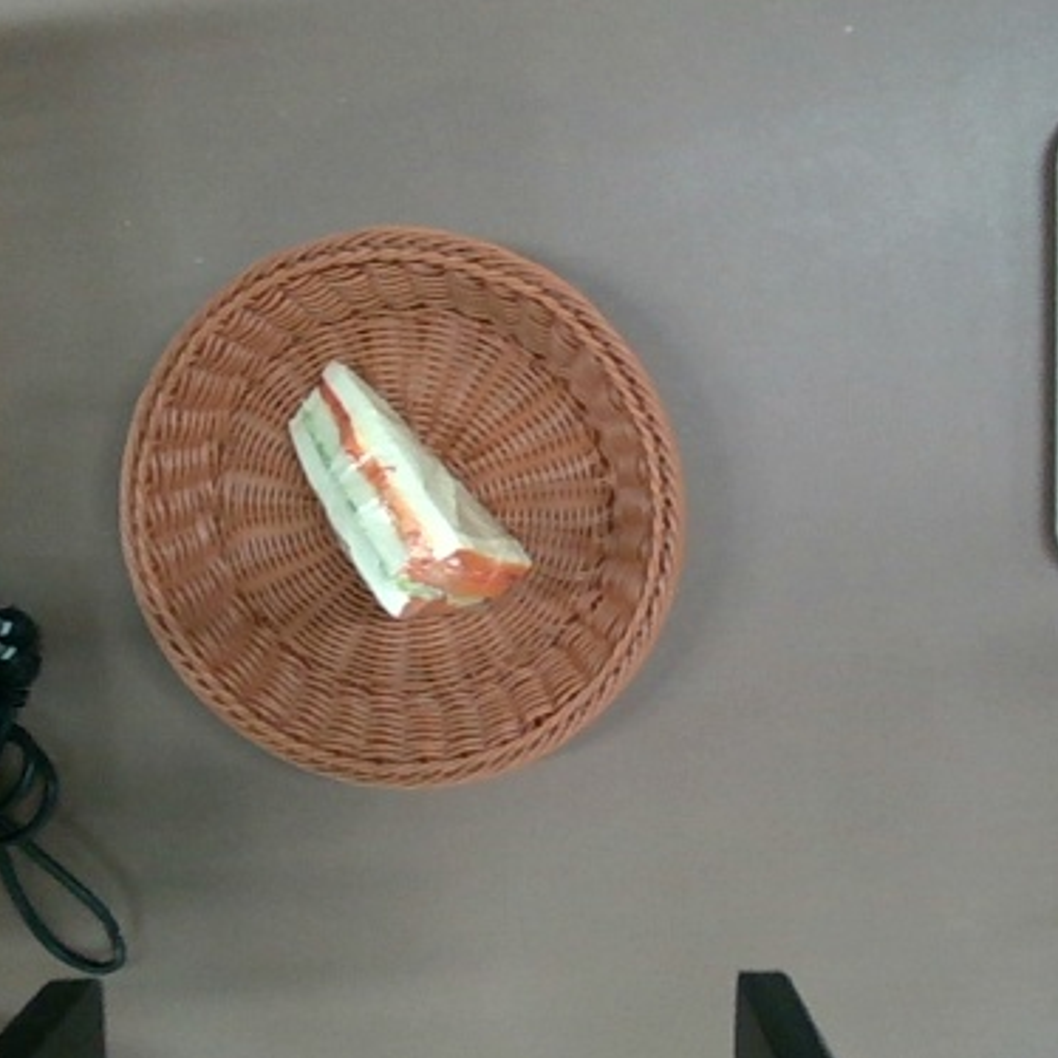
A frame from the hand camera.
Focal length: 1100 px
What's farther from the viewpoint: the basket or the sandwich?

the basket

The basket width? [m]

0.295 meters

